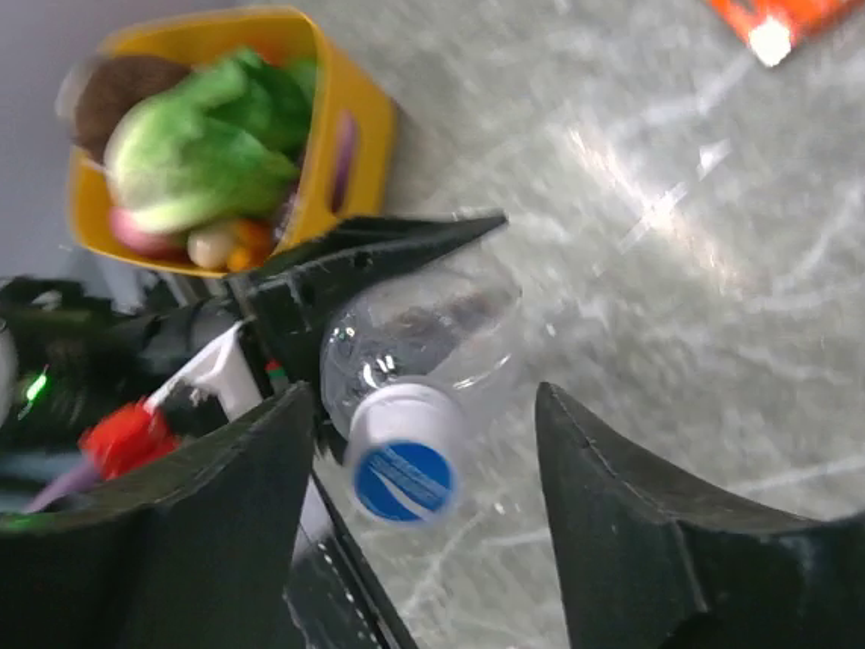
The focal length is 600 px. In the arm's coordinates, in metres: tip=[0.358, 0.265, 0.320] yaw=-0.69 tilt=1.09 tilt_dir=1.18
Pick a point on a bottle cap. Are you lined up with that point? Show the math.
Bottle cap: pixel (411, 432)
Spot straight below the gripper: (437, 398)
Gap right in the image ≈ -0.002 m
Gap up in the image ≈ -0.009 m
Image right, in the arm's axes = (cos(yaw), sin(yaw)) = (cos(-0.69), sin(-0.69)) = (0.771, -0.637)
Image up, in the arm's axes = (-sin(yaw), cos(yaw)) = (0.637, 0.771)
Move = gap right × image right + gap up × image up = -0.002 × (0.771, -0.637) + (-0.009) × (0.637, 0.771) = (-0.007, -0.006) m
Target = tip + move = (0.358, 0.265) + (-0.007, -0.006) = (0.351, 0.259) m
Length of the move = √((-0.007)² + (-0.006)²) = 0.009 m
Lined up (within 0.02 m)? 0.009 < 0.02, so yes
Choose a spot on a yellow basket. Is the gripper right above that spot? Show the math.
Yellow basket: pixel (284, 35)
Spot straight below the gripper: (437, 398)
Gap right in the image ≈ -0.253 m
Gap up in the image ≈ 0.292 m
Image right, in the arm's axes = (cos(yaw), sin(yaw)) = (cos(-0.69), sin(-0.69)) = (0.771, -0.637)
Image up, in the arm's axes = (-sin(yaw), cos(yaw)) = (0.637, 0.771)
Move = gap right × image right + gap up × image up = -0.253 × (0.771, -0.637) + 0.292 × (0.637, 0.771) = (-0.009, 0.386) m
Target = tip + move = (0.358, 0.265) + (-0.009, 0.386) = (0.349, 0.651) m
Length of the move = √((-0.009)² + 0.386²) = 0.386 m
Lined up (within 0.02 m)? 0.386 ≥ 0.02, so no
